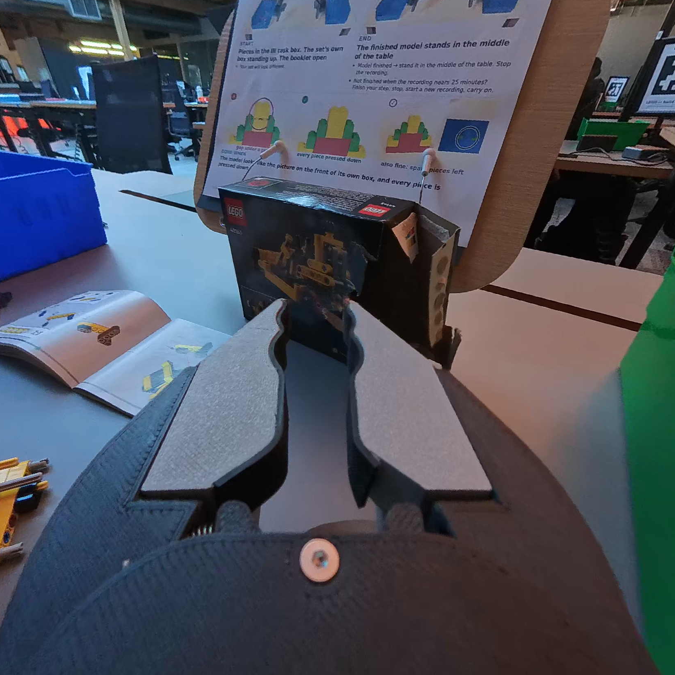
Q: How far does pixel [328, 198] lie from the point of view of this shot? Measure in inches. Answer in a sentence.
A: The estimated depth of pixel [328, 198] from the camera is 8.4 inches.
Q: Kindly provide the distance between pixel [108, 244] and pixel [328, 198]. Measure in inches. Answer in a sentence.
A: The real-world distance between pixel [108, 244] and pixel [328, 198] is approximately 15.9 inches.
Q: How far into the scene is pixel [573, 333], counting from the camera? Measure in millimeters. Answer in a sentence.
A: Seen from the camera, pixel [573, 333] lies at a depth of 328 millimeters.
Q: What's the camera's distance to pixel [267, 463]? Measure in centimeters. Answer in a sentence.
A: From where the picture was taken, pixel [267, 463] is about 6.9 centimeters away.
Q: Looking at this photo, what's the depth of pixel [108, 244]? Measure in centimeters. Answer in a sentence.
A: Relative to the camera, pixel [108, 244] sits at a depth of 45.2 centimeters.
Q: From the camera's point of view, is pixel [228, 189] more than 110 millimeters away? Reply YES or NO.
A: YES
